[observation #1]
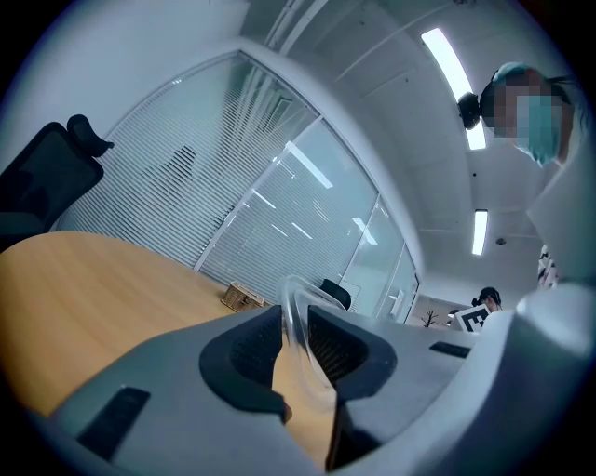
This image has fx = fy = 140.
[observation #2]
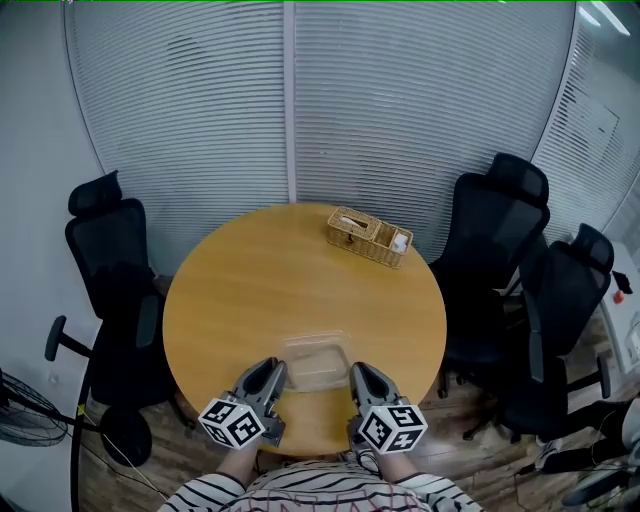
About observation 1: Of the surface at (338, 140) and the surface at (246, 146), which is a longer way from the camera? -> Looks like the surface at (338, 140).
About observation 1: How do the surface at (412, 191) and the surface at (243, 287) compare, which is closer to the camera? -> The surface at (243, 287), by the look of it.
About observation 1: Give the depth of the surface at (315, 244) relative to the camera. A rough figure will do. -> Roughly 1180 mm.
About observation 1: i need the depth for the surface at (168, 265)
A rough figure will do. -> Estimated at 530 mm.
